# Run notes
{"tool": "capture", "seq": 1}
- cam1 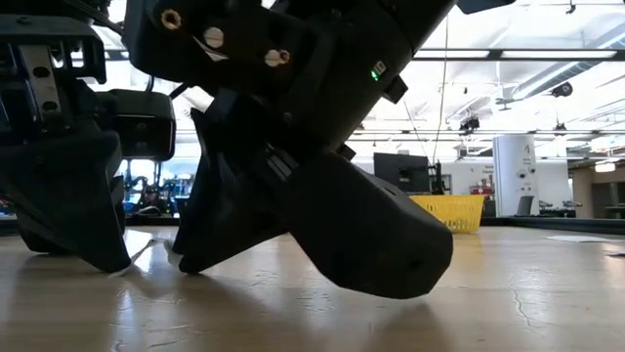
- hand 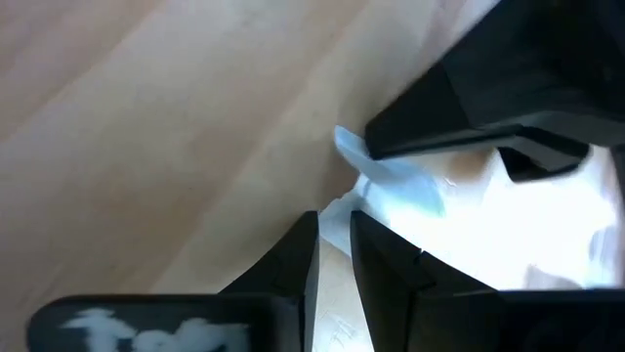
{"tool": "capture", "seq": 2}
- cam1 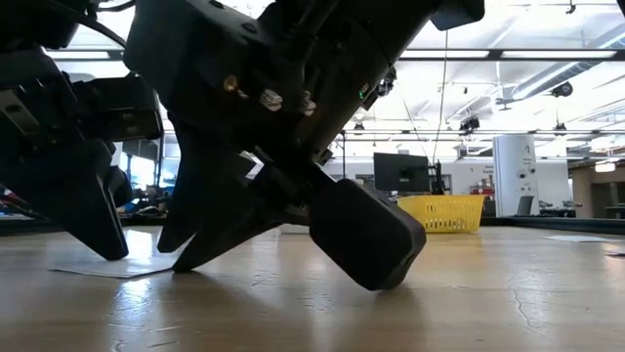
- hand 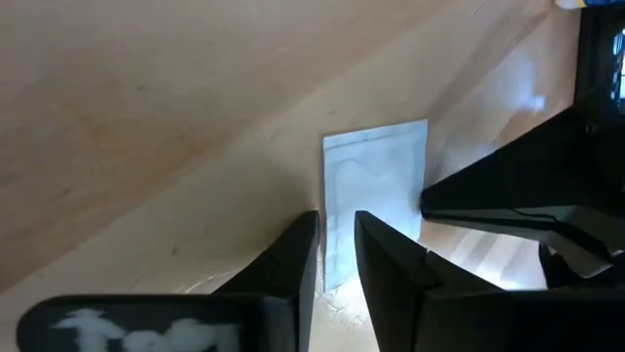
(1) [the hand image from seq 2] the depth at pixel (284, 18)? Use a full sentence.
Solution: The camera's distance to pixel (284, 18) comes out to 85 mm.
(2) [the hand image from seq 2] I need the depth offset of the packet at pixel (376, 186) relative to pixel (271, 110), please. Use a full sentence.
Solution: With pixel (271, 110) set to zero depth, the packet at pixel (376, 186) sits at 39 mm.
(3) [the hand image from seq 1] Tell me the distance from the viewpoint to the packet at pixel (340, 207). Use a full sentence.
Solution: The packet at pixel (340, 207) lies at roughly 117 mm from the camera.
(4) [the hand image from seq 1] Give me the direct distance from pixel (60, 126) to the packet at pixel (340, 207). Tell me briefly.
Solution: Straight-line distance, pixel (60, 126) to the packet at pixel (340, 207): 84 mm.
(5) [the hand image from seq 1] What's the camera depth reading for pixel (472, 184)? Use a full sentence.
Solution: Pixel (472, 184) lies at roughly 177 mm from the camera.
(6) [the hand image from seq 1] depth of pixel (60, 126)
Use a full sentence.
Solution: The camera is separated from pixel (60, 126) by 67 mm.
